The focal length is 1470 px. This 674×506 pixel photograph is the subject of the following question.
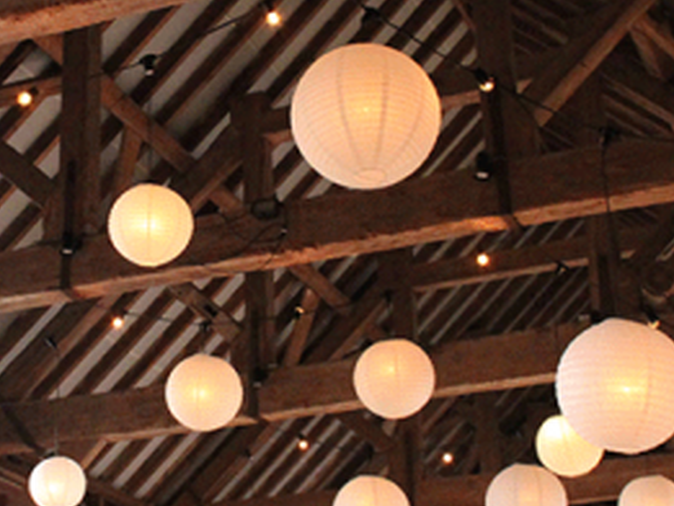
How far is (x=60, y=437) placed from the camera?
30.9 ft

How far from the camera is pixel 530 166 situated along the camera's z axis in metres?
6.88

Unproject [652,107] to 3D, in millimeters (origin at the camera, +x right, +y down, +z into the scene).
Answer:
(2049, -961, 9877)

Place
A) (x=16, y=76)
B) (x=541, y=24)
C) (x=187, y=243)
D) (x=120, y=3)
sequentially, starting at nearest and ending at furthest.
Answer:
1. (x=120, y=3)
2. (x=187, y=243)
3. (x=16, y=76)
4. (x=541, y=24)

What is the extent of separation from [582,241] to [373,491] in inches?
132

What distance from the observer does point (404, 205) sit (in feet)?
22.5

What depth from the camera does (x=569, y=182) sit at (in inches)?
266

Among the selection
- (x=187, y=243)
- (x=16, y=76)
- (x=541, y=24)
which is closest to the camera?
(x=187, y=243)

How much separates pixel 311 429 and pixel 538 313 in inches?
113

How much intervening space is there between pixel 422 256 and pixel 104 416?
13.5 ft

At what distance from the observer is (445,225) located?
6.77 metres

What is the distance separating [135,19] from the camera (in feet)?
28.6

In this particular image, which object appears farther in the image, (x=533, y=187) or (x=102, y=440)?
(x=102, y=440)

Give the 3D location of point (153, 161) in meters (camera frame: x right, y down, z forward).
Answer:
(-1.21, -0.61, 9.65)

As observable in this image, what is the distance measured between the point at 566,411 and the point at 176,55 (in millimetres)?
4391

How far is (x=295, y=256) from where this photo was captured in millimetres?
7098

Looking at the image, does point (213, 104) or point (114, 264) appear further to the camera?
point (213, 104)

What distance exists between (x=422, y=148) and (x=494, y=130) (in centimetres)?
226

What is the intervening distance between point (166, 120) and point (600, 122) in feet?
9.19

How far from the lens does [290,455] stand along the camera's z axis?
544 inches

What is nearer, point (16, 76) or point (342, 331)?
point (16, 76)

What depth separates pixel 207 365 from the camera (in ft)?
24.0

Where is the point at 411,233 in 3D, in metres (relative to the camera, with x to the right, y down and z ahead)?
(0.34, -0.09, 6.81)
